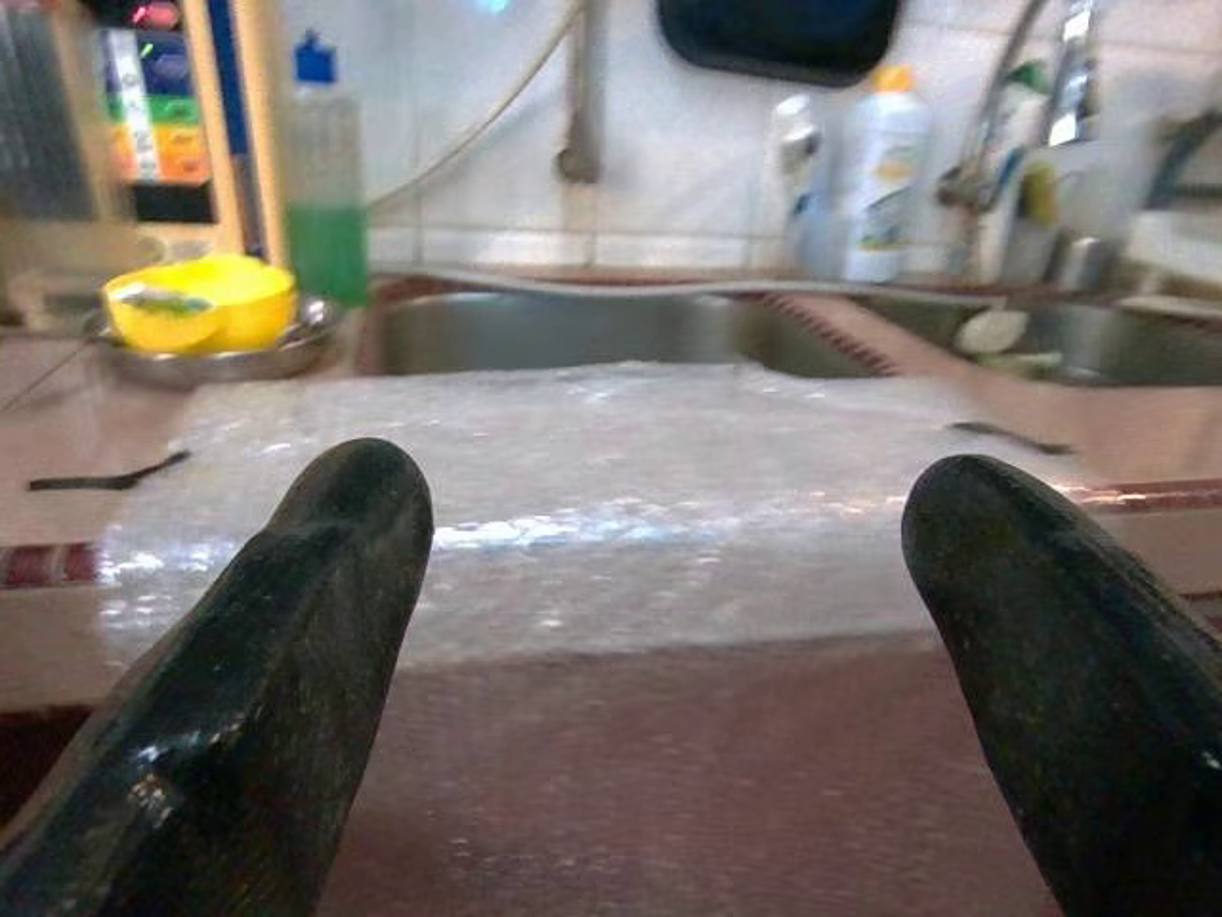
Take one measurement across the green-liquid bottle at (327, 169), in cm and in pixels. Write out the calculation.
Real span ≈ 5.7 cm
Endpoints: (288, 172), (362, 167)
Span in the image = √((362 - 288)² + (172 - 167)²) = 74 px
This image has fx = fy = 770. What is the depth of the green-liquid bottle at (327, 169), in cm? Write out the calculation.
Depth = focal length × real span / span in the image = 770 × 5.7 / 74 = 59.3 cm
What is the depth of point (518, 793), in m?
0.45
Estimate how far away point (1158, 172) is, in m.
0.94
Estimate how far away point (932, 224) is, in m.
0.95
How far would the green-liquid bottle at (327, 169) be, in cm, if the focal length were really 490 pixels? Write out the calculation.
Depth = focal length × real span / span in the image = 490 × 5.7 / 74 = 37.7 cm
